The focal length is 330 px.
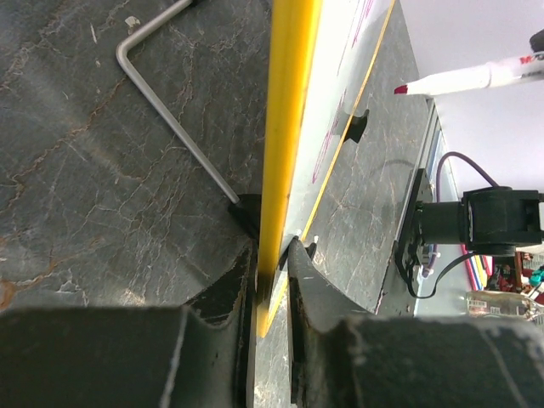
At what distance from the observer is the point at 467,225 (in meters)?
0.442

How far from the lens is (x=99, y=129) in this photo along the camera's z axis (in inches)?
5.89

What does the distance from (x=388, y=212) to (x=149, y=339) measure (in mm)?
428

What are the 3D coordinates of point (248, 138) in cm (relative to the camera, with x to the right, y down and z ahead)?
(-2.0, -4.5, 22.8)

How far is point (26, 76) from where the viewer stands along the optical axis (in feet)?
0.422

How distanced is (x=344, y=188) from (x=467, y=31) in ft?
1.400

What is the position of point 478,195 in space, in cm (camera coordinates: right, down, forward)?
(26.8, -1.3, 43.9)

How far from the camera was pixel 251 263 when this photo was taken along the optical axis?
11.9 cm

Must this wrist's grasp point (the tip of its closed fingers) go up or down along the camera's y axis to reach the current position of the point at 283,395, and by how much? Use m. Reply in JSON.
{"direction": "down", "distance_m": 0.120}

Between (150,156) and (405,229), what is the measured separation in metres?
0.392

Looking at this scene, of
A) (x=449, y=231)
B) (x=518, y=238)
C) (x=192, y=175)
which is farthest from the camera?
(x=449, y=231)

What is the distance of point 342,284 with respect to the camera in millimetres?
322

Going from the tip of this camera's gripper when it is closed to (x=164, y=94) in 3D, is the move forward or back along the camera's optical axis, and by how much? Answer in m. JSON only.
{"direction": "forward", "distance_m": 0.028}

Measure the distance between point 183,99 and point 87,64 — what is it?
5.1 centimetres

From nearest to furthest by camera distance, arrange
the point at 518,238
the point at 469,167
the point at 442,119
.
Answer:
the point at 518,238, the point at 442,119, the point at 469,167

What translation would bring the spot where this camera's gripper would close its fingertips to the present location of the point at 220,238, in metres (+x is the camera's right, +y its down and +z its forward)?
(-0.032, 0.001, 0.054)

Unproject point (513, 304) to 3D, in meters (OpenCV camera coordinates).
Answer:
(0.527, 0.223, 0.735)

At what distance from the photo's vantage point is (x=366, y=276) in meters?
0.368

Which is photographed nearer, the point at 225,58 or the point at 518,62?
the point at 518,62

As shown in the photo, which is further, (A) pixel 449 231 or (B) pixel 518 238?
(A) pixel 449 231

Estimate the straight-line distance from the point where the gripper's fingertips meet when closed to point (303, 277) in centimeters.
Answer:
4.6

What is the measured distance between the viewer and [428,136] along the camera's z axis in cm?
62.6

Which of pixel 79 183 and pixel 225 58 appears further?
pixel 225 58

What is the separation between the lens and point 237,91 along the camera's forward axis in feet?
0.730

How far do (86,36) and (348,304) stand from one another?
0.515ft

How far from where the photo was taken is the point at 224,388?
6.5cm
